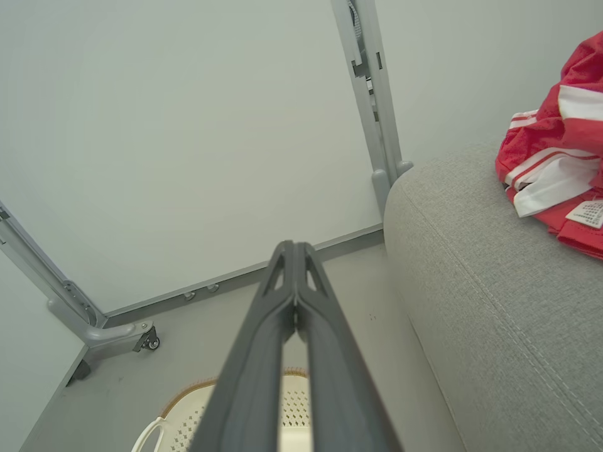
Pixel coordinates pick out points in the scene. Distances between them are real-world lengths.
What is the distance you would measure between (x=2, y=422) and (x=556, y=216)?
3.267 ft

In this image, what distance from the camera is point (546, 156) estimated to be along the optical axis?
301 millimetres

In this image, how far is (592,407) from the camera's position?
19.1 cm

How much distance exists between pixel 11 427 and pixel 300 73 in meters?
0.988

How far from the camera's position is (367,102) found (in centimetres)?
71.8

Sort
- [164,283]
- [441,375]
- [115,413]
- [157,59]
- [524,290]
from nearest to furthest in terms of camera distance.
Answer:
[524,290], [441,375], [157,59], [115,413], [164,283]

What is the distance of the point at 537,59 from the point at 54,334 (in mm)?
1344

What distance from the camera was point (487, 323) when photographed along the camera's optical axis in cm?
27.5

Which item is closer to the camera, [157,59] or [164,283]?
[157,59]

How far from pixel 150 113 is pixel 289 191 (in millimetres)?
377

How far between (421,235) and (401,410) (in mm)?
324

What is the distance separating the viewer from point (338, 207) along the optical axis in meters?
0.838

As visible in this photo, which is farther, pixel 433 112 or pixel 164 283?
pixel 164 283

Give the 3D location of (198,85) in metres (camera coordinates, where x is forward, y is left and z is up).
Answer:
(0.666, 0.229, 0.312)

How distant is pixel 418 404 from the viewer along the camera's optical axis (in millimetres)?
525

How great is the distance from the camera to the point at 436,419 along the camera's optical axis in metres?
0.498

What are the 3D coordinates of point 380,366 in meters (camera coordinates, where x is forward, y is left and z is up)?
(0.602, -0.152, -0.274)

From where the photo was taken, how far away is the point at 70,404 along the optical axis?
0.784m

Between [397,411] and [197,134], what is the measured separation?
69.9cm

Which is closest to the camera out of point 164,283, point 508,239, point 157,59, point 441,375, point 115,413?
point 508,239

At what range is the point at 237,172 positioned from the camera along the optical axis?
30.37 inches

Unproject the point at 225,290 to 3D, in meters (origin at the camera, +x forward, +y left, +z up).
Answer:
(0.977, 0.244, -0.211)
